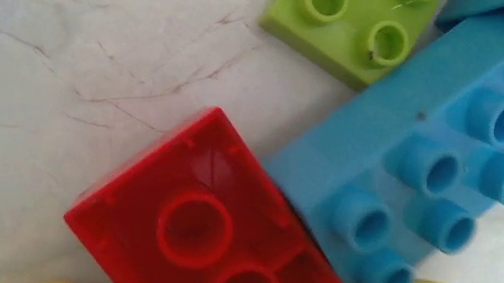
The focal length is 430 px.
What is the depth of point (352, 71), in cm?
9.2
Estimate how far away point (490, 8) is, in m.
0.09
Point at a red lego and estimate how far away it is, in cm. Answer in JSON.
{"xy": [191, 229], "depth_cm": 7.9}
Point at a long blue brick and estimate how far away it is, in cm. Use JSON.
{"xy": [389, 182], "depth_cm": 7.9}
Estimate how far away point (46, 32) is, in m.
0.09
